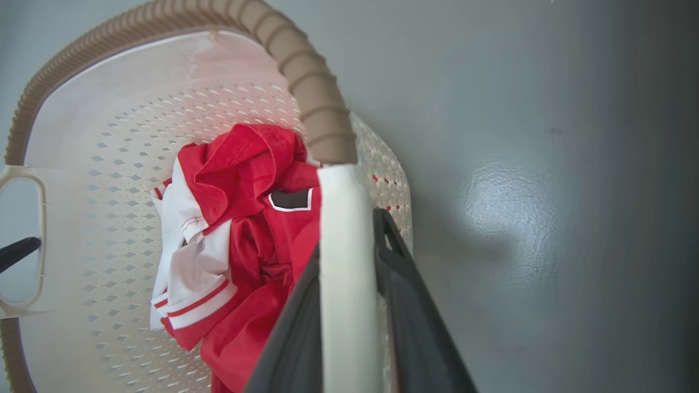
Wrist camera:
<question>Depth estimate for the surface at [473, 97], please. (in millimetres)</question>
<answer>218 millimetres</answer>
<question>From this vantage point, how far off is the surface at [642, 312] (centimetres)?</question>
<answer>17 centimetres</answer>
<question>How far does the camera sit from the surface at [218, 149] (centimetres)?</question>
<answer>20 centimetres</answer>
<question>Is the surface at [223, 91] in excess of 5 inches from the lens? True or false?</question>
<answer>true</answer>
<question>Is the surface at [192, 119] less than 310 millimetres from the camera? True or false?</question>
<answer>true</answer>
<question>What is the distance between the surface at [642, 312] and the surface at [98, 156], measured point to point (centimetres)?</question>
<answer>41 centimetres</answer>
